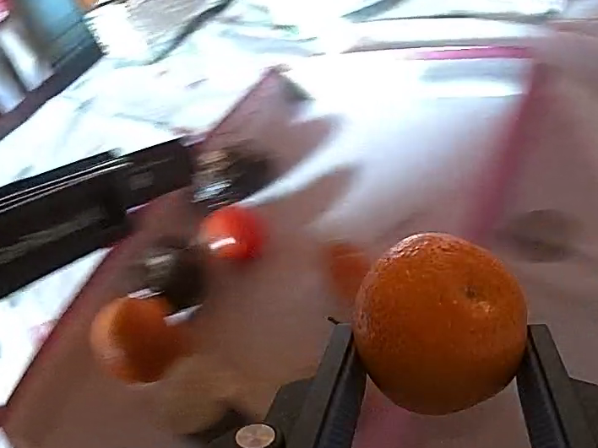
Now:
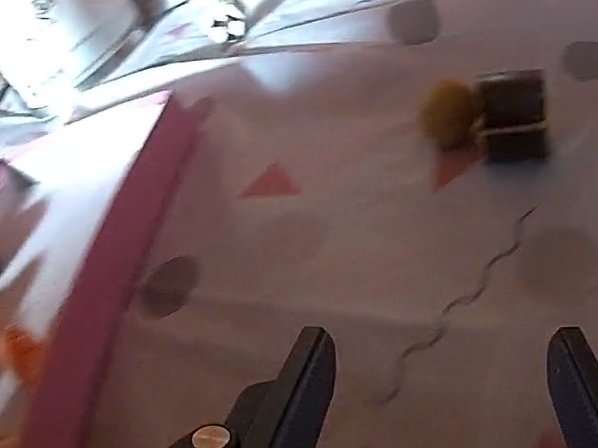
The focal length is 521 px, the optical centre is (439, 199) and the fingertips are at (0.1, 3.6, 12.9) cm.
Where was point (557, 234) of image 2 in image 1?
out of view
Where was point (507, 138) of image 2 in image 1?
out of view
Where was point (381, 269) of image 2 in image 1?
out of view
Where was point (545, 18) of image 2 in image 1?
out of view
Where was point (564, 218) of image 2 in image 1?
out of view
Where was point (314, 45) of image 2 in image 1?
out of view
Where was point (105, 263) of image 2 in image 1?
[492, 198]
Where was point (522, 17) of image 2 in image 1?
out of view
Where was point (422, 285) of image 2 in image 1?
out of view
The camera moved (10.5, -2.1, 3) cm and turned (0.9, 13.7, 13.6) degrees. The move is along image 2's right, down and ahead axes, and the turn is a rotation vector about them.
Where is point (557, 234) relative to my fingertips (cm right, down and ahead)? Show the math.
Same point in image 1: out of view, so can't triangulate
Depth by eye ≈ 17.9 cm
Right of the camera = (x - centre x) * depth / focal length = (557 - 439) * 17.9 / 521 = 4.1 cm
Down from the camera = (y - centre y) * depth / focal length = (234 - 199) * 17.9 / 521 = 1.2 cm
Offset = (right, down, depth) - fingertips = (4.1, 1.2, 17.9) - (0.1, 3.6, 12.9) = (4.0, -2.4, 5.0) cm
Is that point where the fingertips would close? no
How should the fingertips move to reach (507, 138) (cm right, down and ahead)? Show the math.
Same point in image 1: out of view, so can't triangulate
Depth by eye ≈ 18.9 cm
Right of the camera = (x - centre x) * depth / focal length = (507 - 439) * 18.9 / 521 = 2.5 cm
Down from the camera = (y - centre y) * depth / focal length = (138 - 199) * 18.9 / 521 = -2.2 cm
Offset = (right, down, depth) - fingertips = (2.5, -2.2, 18.9) - (0.1, 3.6, 12.9) = (2.4, -5.8, 6.0) cm
Is that point where the fingertips would close? no
